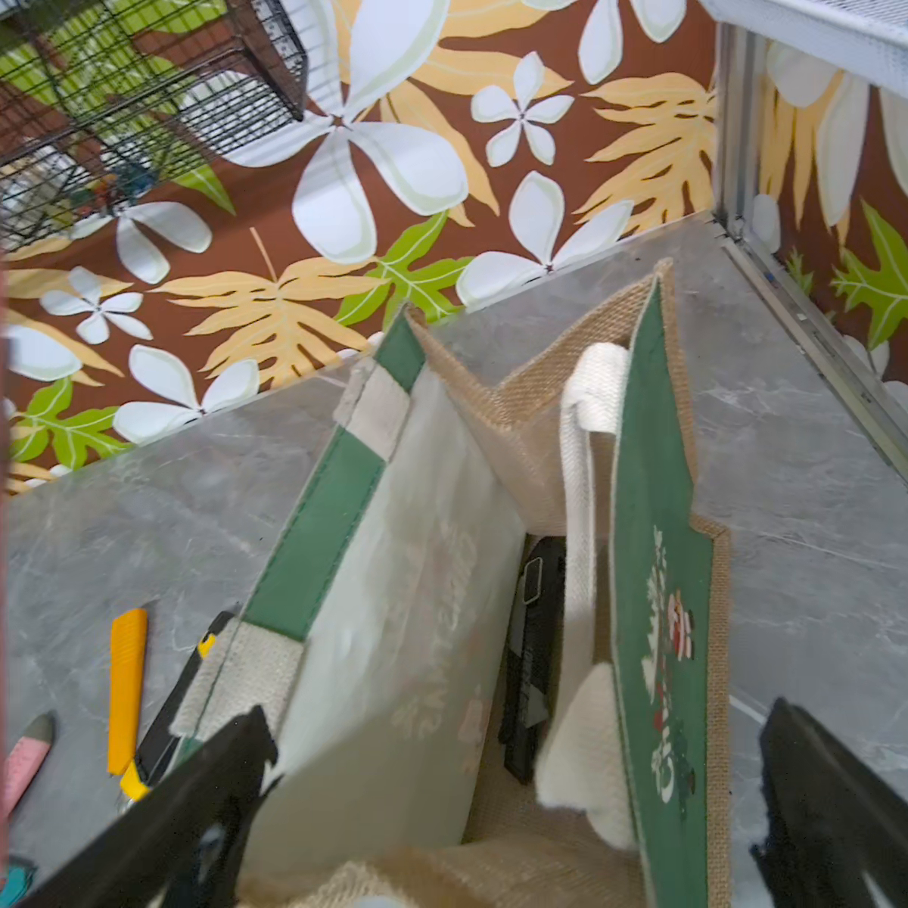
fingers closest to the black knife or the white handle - the white handle
